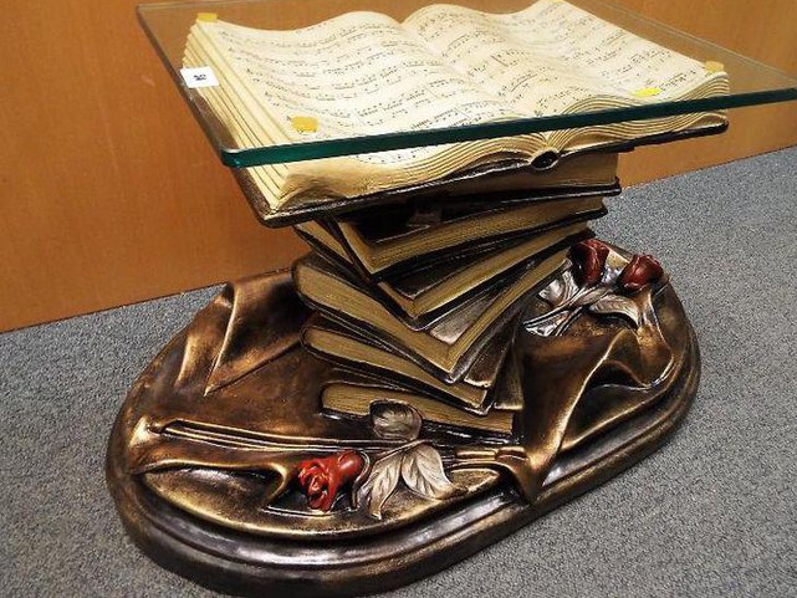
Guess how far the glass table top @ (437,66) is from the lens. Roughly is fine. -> 1.08 meters
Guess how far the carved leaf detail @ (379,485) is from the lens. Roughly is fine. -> 1.09 meters
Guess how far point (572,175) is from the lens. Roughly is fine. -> 1.12 meters
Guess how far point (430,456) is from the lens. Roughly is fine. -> 1.13 meters
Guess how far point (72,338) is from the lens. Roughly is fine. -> 1.39 meters
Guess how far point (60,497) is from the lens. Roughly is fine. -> 1.16 meters
